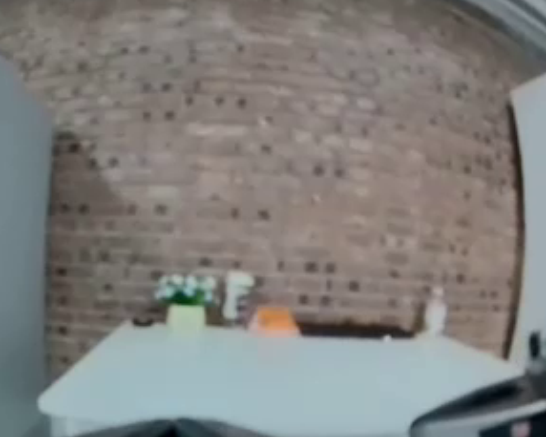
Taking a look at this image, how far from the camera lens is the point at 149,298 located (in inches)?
35.26

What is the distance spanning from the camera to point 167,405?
0.378m

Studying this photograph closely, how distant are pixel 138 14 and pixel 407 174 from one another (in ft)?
4.061

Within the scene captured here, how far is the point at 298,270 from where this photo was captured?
1041 mm

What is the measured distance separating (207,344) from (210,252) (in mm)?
340

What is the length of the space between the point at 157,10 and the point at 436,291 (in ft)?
5.034

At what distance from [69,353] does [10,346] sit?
30.6 cm

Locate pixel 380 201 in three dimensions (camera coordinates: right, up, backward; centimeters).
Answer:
(40.9, 7.1, -115.3)

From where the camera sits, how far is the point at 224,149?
102.4 cm

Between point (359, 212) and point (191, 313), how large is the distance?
0.709 m

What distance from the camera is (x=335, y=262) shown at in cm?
107.9

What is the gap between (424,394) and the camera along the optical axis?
21.49 inches

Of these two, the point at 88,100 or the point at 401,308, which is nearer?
the point at 88,100

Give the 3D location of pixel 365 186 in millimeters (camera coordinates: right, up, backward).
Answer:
(347, 124, -1143)

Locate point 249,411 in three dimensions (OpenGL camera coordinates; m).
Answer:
(-0.021, -0.309, -0.408)

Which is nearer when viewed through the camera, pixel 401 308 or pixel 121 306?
pixel 121 306

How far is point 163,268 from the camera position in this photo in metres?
0.922

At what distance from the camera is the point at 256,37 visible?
111.4 cm

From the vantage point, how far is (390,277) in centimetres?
113.2

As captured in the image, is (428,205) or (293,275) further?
(428,205)

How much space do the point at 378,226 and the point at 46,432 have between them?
1.492 meters
